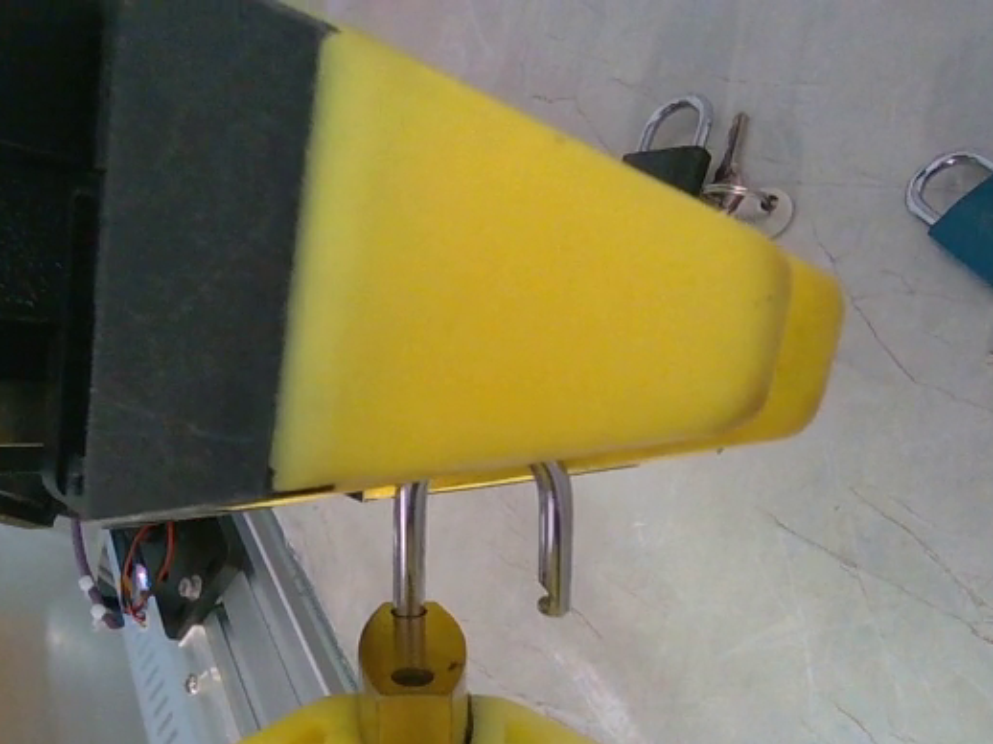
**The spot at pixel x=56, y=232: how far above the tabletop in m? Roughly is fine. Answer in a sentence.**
Its height is 0.19 metres.

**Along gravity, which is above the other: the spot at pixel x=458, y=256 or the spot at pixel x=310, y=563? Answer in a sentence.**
It's the spot at pixel x=458, y=256.

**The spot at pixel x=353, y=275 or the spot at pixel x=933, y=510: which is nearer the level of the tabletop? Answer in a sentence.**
The spot at pixel x=933, y=510 is lower.

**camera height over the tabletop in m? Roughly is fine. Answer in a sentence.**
It's 0.22 metres up.

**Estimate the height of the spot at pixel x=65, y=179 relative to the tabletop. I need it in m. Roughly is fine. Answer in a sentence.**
Its height is 0.19 metres.

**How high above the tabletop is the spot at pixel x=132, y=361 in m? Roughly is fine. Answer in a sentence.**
It's 0.19 metres up.

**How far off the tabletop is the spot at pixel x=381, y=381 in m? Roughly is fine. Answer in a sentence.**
It's 0.18 metres up.

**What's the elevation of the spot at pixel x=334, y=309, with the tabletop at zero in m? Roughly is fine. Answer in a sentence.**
Its height is 0.19 metres.

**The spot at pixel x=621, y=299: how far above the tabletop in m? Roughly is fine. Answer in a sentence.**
It's 0.17 metres up.

